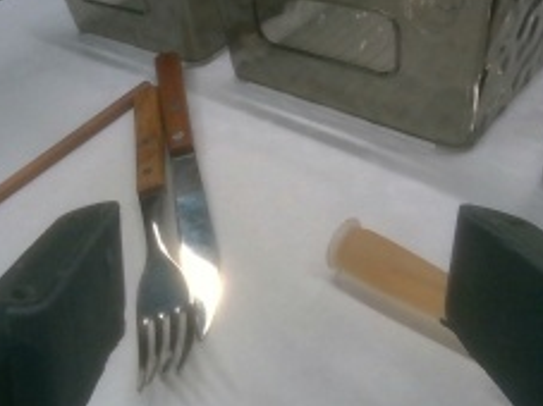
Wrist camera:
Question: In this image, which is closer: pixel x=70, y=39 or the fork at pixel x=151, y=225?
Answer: The fork at pixel x=151, y=225

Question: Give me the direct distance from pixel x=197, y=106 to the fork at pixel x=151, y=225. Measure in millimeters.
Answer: 101 millimeters

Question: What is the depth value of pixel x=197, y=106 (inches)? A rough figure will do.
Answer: 12 inches

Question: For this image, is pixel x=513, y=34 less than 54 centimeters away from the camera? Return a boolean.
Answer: True

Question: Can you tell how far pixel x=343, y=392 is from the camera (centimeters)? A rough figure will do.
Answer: 17 centimeters

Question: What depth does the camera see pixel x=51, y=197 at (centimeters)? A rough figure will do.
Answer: 26 centimeters

